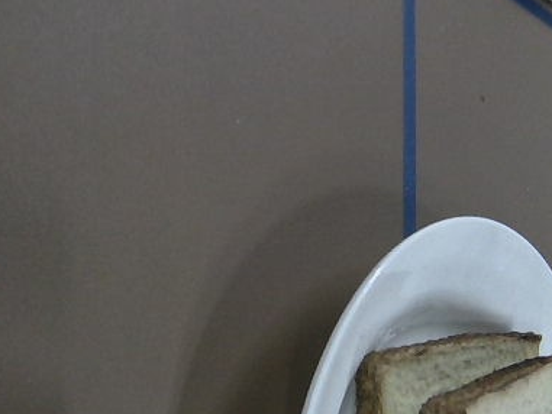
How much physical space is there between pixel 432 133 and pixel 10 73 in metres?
0.207

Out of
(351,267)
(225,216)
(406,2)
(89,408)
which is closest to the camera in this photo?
(89,408)

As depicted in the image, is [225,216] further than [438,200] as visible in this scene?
No

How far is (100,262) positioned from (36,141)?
39 millimetres

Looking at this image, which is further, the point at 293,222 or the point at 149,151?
the point at 293,222

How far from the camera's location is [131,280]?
20.3cm

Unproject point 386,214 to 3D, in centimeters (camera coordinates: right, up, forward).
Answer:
(4.8, -0.4, 29.8)

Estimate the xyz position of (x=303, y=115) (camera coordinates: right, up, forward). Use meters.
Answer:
(0.011, 0.036, 0.267)

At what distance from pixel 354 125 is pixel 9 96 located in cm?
14.8

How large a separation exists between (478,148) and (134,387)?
23.7 centimetres

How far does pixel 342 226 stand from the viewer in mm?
275

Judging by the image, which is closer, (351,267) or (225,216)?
(225,216)

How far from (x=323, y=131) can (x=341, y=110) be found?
0.62 inches

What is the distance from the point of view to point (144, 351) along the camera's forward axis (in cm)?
20.3

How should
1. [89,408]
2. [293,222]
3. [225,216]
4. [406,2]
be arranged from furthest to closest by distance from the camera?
[406,2], [293,222], [225,216], [89,408]

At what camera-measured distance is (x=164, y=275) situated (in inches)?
8.34

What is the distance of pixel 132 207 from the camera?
207 millimetres

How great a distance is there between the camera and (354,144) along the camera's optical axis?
0.287 metres

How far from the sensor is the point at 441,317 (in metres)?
0.282

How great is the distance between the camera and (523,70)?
0.409m

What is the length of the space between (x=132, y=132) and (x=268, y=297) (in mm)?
76

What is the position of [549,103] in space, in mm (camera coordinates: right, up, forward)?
(171, 64, 431)

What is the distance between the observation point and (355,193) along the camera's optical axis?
0.284m
